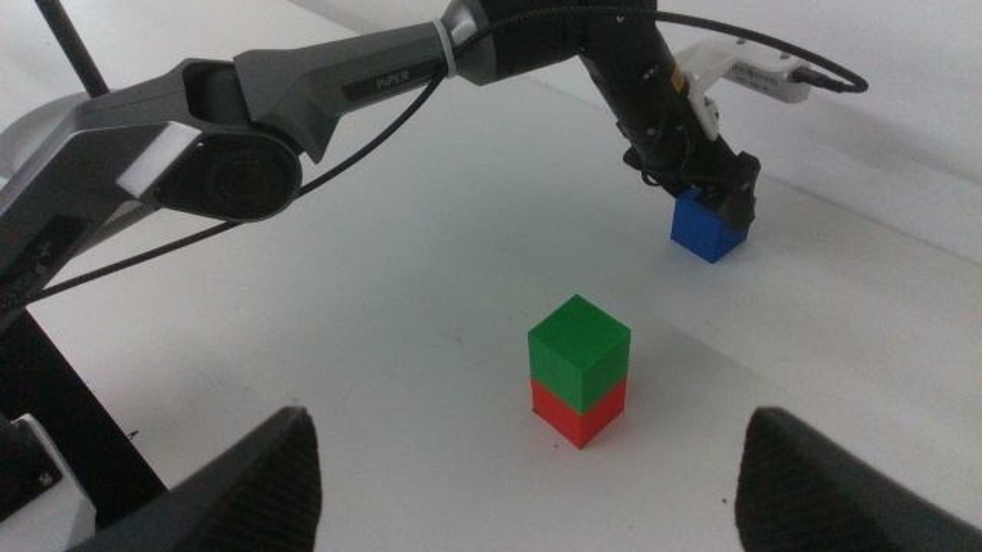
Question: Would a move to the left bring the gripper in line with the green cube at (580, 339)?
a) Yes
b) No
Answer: b

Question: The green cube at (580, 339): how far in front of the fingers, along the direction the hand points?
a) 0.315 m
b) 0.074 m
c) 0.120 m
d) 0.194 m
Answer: a

